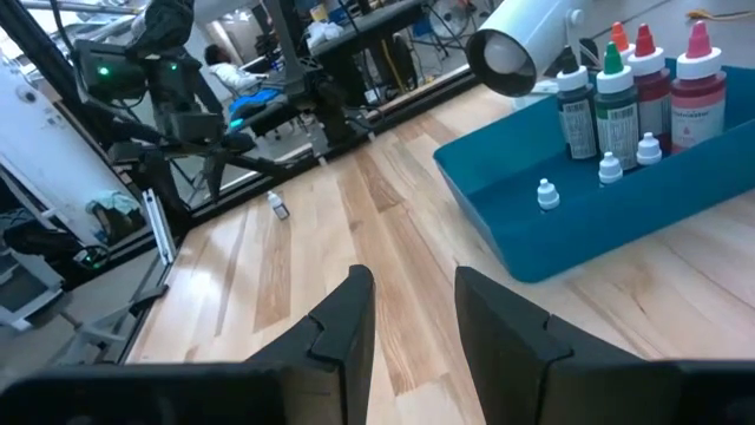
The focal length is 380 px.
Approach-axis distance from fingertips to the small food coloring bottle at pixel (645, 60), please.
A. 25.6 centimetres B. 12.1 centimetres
A.
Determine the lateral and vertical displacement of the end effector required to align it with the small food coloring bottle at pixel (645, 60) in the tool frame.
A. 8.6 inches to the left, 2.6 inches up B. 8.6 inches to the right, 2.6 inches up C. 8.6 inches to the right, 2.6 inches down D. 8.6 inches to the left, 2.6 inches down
B.
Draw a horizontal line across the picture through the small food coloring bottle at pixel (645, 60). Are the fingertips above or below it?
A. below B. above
A.
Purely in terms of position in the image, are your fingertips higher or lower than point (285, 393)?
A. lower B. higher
B.
